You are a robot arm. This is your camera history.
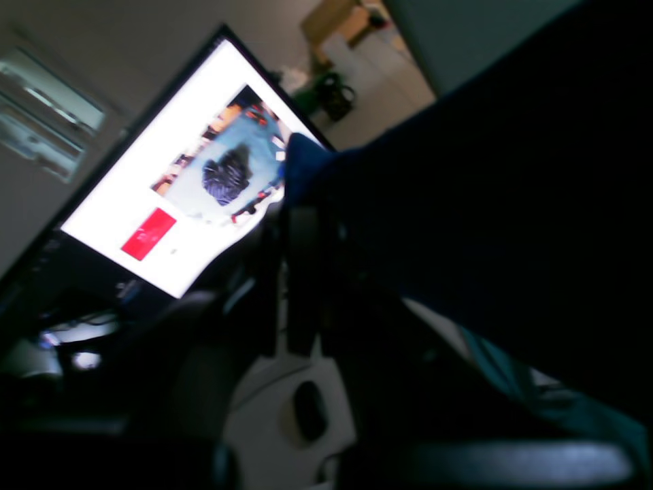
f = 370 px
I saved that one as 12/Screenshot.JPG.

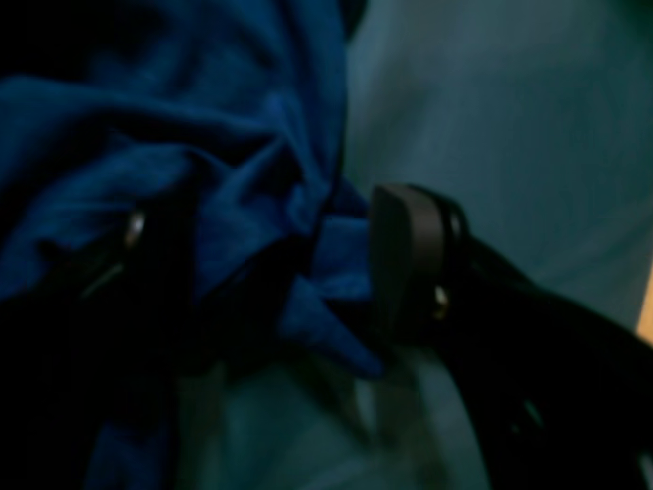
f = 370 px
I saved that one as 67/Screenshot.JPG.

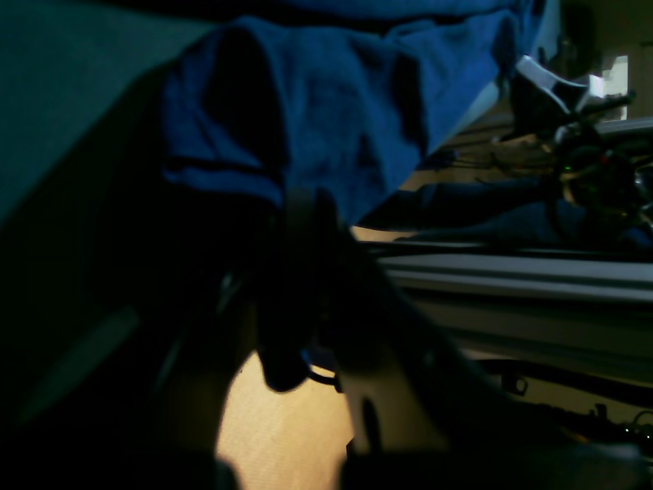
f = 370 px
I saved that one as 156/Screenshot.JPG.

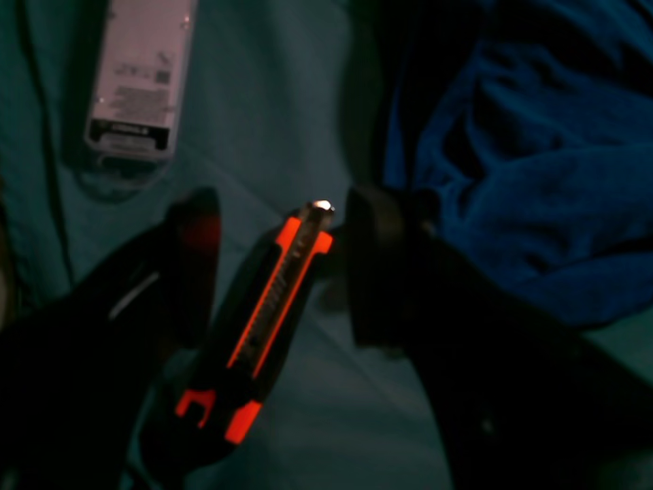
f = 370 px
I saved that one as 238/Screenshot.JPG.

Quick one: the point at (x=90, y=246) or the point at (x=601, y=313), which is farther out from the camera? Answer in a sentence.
The point at (x=601, y=313) is the more distant one.
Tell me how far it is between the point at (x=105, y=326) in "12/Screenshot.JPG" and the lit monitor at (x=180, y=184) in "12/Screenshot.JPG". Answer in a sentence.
That's roughly 12.3 inches.
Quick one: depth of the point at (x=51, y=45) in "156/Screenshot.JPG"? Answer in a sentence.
Its depth is about 3.0 inches.
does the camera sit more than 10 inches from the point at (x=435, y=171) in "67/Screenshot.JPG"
No.
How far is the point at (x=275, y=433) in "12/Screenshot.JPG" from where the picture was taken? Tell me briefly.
Roughly 29.5 inches from the viewpoint.
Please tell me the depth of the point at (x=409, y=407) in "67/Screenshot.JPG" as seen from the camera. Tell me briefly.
Around 5.1 inches.
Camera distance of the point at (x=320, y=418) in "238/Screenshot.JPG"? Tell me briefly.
8.5 inches or so.
